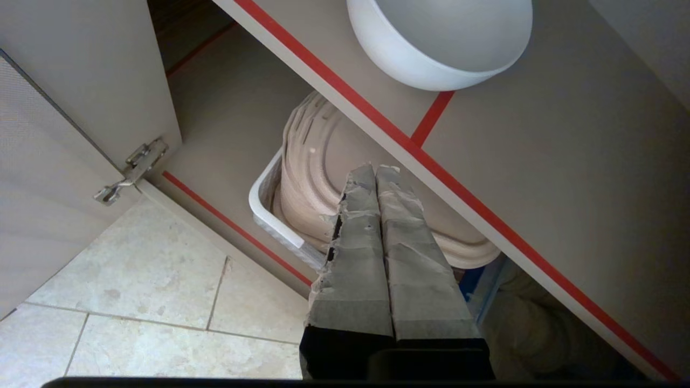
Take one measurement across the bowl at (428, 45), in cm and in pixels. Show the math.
Physical size ≈ 9.7 cm
Edge pixels: (361, 45), (526, 45)
Apparent size = 526 - 361 = 165 px
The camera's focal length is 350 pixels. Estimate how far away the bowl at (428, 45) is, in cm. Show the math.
Depth = focal length × physical size / apparent size = 350 × 9.7 / 165 = 20.6 cm
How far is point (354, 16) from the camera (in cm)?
19.4
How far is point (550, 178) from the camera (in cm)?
28.2
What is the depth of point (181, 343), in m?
0.60
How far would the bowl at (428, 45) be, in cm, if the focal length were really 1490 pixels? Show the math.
Depth = focal length × physical size / apparent size = 1490 × 9.7 / 165 = 87.6 cm
